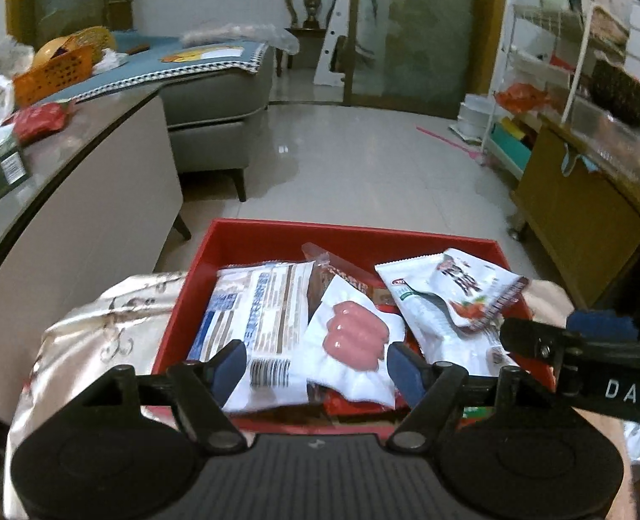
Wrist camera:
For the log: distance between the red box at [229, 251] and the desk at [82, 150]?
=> Around 9.6 inches.
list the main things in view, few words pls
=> gripper, bin, food packs, bench, basket, shelf rack
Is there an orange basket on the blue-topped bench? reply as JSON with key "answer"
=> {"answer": "yes"}
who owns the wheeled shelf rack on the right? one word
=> Unknown
